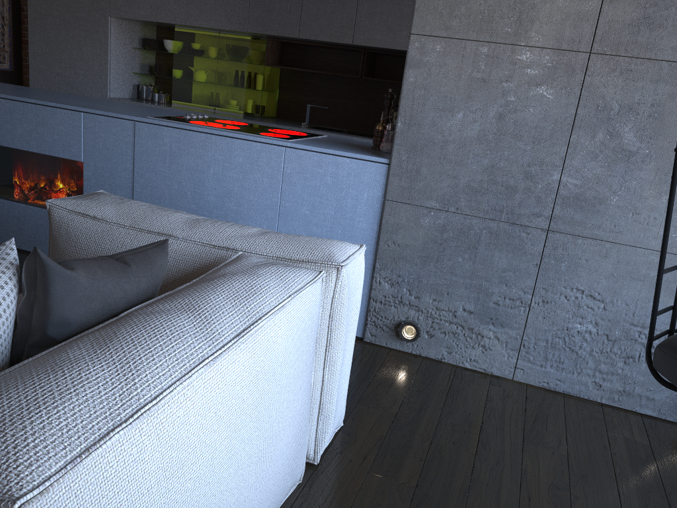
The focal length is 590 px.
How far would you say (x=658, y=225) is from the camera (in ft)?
7.19

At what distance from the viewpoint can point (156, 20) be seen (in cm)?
520

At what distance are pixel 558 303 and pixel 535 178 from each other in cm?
52

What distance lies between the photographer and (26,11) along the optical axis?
645 cm

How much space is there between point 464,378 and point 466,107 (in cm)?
112

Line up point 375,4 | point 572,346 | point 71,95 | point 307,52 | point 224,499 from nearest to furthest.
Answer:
point 224,499
point 572,346
point 71,95
point 375,4
point 307,52

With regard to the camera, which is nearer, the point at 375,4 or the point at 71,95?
the point at 71,95

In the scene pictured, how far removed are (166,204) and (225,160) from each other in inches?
16.0

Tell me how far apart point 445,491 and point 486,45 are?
5.26 feet

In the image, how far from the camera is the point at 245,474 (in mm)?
1150

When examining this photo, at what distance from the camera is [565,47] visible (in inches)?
84.8

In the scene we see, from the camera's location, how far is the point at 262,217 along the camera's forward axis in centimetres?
273

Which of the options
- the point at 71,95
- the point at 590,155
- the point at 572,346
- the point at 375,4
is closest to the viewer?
the point at 590,155

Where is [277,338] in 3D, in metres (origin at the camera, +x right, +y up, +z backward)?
(-0.13, -0.18, -1.28)

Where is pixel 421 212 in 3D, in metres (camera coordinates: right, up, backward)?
(0.35, 0.19, -2.47)

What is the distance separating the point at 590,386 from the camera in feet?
7.92

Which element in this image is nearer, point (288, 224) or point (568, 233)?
point (568, 233)

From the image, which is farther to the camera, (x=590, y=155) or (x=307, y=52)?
(x=307, y=52)

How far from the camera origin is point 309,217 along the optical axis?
105 inches

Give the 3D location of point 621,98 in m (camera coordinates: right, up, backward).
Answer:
(1.03, 0.58, -2.13)

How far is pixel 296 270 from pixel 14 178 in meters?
2.40

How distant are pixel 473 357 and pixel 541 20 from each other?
1.37m

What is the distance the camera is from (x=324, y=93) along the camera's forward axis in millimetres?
5581
